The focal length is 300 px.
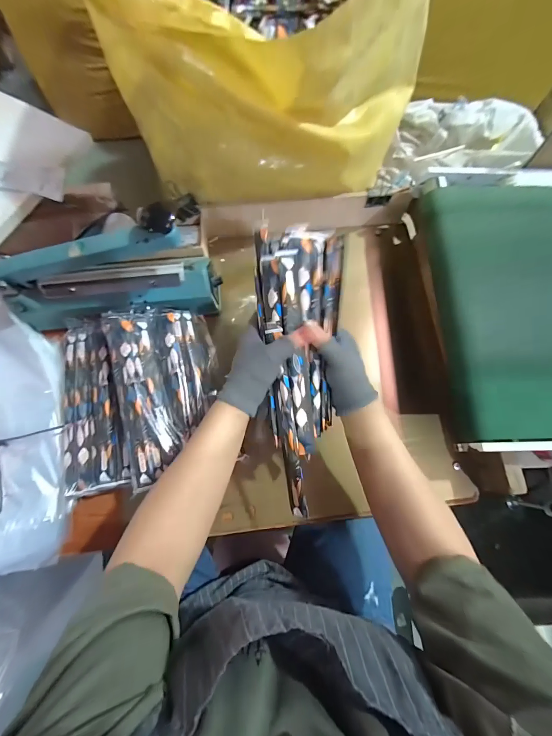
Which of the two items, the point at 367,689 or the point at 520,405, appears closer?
the point at 367,689

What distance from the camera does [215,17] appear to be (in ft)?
0.851

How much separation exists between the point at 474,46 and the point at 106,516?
1.539 metres

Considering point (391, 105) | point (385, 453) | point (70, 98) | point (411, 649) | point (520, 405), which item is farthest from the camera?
point (70, 98)

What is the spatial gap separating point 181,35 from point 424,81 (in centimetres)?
126.8

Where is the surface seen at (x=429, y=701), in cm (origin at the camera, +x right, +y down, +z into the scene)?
(9.9, 21.5, 19.6)

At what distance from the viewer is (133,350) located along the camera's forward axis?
1.439 feet

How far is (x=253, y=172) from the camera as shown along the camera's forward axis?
1.482ft

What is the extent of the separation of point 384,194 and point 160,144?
0.348 m

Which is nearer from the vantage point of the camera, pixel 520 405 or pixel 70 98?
pixel 520 405

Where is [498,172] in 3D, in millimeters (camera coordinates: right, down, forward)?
(354, -311, 483)

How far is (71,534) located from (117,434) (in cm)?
16.1

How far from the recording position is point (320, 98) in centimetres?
35.8

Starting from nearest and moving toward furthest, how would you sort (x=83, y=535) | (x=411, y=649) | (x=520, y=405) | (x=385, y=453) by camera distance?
(x=411, y=649), (x=385, y=453), (x=83, y=535), (x=520, y=405)

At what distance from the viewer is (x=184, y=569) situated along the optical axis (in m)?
0.306

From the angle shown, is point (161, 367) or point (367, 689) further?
point (161, 367)

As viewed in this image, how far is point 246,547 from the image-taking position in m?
0.800

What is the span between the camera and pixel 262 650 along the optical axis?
23.6 cm

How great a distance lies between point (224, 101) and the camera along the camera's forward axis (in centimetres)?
34.3

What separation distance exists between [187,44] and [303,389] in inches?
13.94

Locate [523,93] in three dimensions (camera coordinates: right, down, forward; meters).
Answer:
(0.702, -0.781, 0.863)

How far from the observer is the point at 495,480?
0.422m
